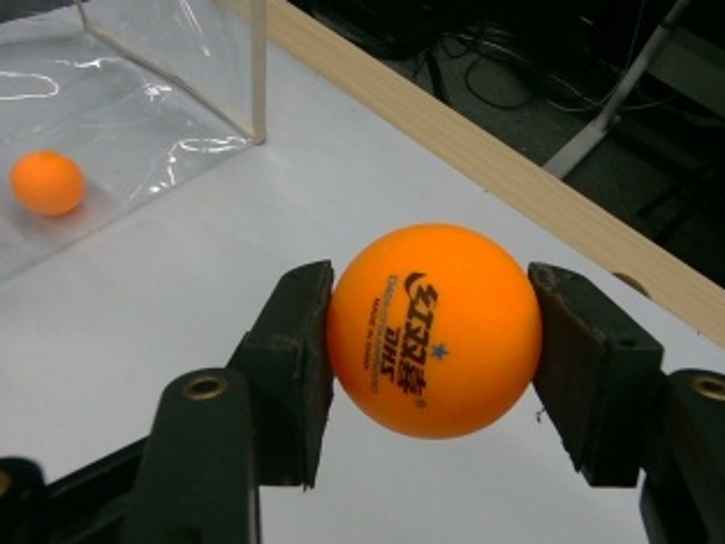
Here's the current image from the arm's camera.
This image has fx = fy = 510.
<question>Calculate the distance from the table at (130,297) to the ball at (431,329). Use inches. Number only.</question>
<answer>11.5</answer>
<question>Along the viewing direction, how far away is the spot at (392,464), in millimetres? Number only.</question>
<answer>286</answer>
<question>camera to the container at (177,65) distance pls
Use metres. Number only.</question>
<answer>0.447</answer>
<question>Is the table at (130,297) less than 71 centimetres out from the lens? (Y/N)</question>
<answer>Y</answer>
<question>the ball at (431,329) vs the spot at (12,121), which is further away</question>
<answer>spot at (12,121)</answer>
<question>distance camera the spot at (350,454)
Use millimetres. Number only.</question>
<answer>286</answer>
